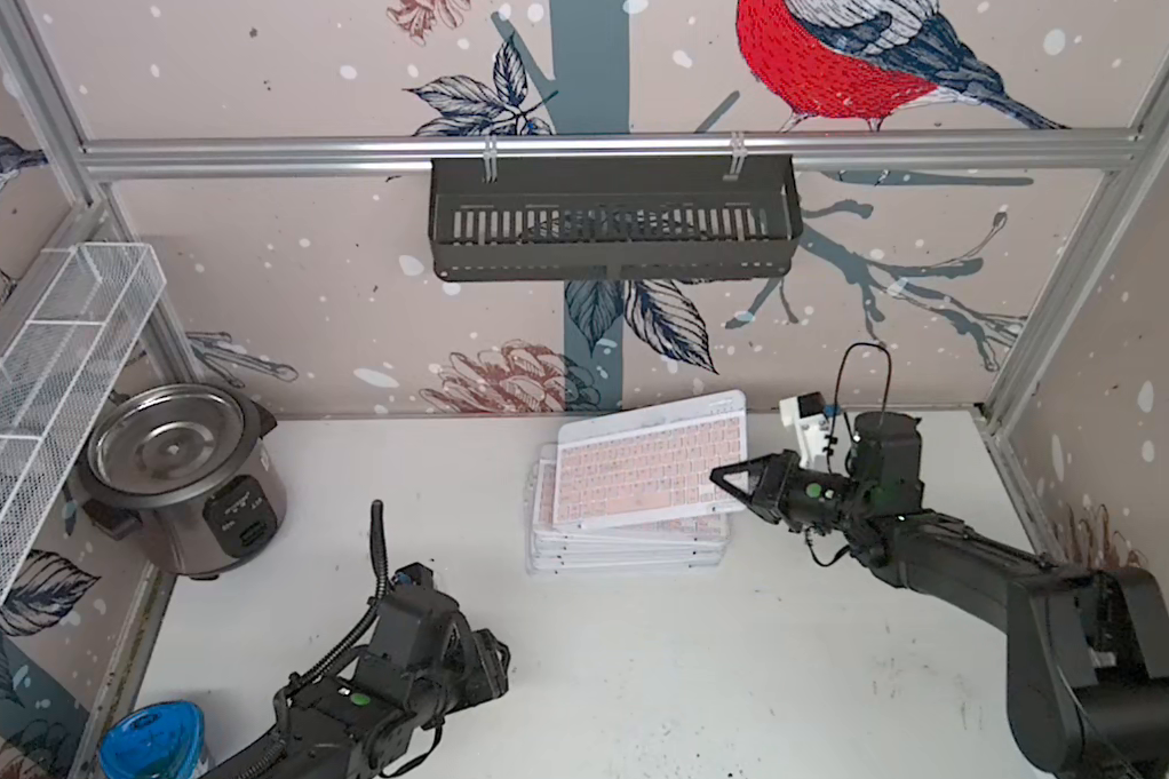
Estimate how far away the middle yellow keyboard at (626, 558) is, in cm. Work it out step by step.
Edge pixels: (528, 564), (723, 553)
Actual span ~ 24.8 cm
Span in pixels = sqrt((723 - 528)**2 + (564 - 553)**2) = 195 px
Focal length ~ 830 px
Distance = focal length * actual span / span in pixels = 830 * 24.8 / 195 = 105.6 cm
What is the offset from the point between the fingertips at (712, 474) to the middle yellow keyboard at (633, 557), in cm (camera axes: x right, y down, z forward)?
-8.0, 10.5, 11.3
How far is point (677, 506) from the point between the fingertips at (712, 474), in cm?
5.5
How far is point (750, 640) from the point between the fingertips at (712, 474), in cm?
21.4
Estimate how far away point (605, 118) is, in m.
0.958
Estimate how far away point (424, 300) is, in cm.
113.9
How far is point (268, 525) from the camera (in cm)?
102.2
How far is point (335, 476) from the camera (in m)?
1.159
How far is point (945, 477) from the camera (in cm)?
116.7
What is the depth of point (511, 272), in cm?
93.0
